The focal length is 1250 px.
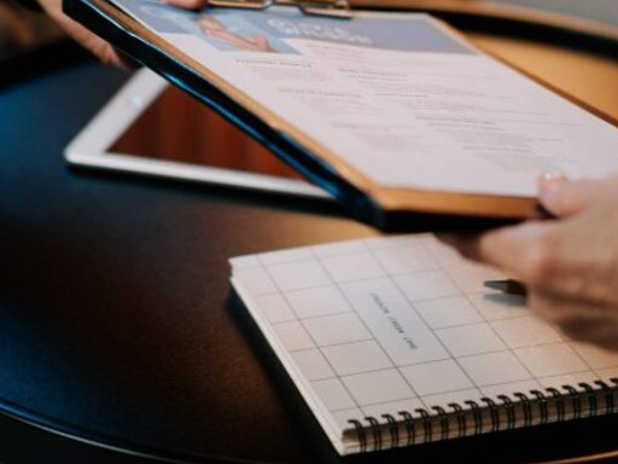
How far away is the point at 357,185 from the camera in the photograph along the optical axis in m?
0.52

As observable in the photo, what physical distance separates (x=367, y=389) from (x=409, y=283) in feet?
0.37

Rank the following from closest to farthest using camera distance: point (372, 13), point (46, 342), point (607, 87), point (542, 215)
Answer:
point (542, 215)
point (46, 342)
point (372, 13)
point (607, 87)

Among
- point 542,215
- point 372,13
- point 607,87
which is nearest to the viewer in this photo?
point 542,215

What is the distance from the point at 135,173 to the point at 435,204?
41cm

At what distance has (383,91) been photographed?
647mm

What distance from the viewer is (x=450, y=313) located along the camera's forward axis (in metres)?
0.68

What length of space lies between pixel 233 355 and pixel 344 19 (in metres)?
0.23

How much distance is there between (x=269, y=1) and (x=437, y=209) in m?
0.31

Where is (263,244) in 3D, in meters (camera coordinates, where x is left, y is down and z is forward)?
(0.03, 0.01, 0.81)

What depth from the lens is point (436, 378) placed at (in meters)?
0.62

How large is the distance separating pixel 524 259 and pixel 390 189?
0.06 m

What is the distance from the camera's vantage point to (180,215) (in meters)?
0.85

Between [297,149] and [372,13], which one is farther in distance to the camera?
[372,13]

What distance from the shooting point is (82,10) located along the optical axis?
716 millimetres

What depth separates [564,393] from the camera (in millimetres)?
618

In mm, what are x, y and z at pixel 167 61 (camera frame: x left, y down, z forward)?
(72, -87, 642)

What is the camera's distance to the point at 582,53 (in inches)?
43.1

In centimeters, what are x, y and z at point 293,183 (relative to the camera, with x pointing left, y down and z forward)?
(1, -3, 87)

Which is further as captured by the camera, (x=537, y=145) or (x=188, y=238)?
(x=188, y=238)

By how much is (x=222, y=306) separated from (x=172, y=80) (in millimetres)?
154

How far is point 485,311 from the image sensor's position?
0.69m

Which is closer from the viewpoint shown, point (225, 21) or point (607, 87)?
point (225, 21)
